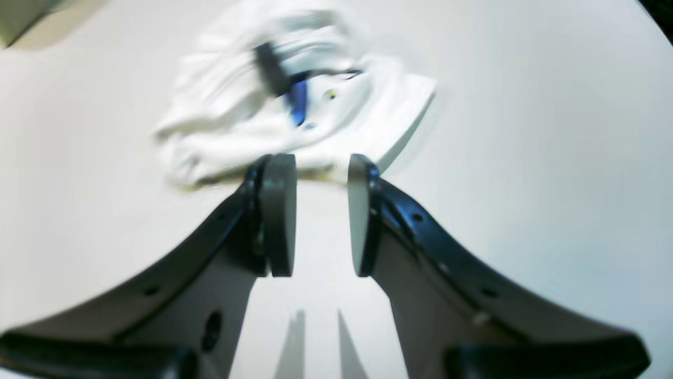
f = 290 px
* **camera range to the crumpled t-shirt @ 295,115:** 0.258 m.
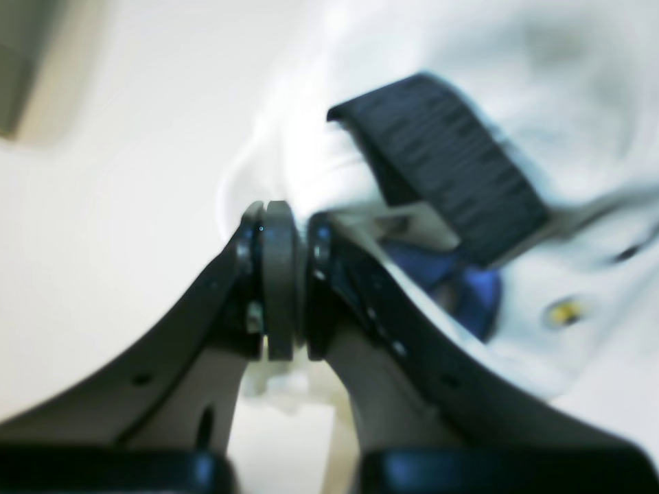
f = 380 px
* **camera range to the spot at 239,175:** 0.276 m.
